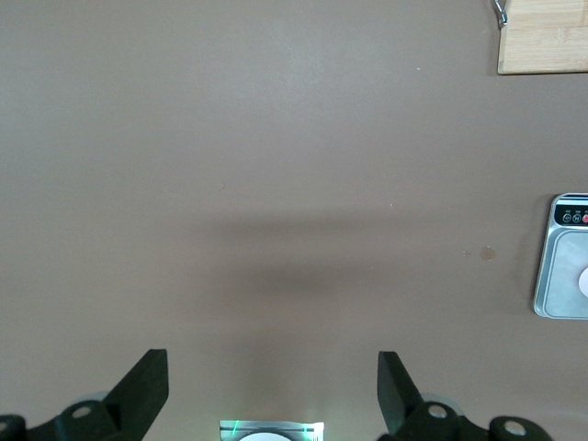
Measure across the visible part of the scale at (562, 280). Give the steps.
Actual size ≈ 19.6 cm
Opposite edges: (560, 195), (560, 318)
Size in the image = 318 - 195 = 123 px
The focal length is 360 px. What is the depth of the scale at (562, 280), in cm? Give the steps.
Depth = focal length · actual size / size in the image = 360 · 19.6 / 123 = 57.4 cm
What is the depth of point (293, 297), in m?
0.599
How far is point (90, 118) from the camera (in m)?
0.539
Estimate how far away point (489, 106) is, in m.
0.516
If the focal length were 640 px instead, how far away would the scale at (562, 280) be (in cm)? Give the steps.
Depth = focal length · actual size / size in the image = 640 · 19.6 / 123 = 102.0 cm
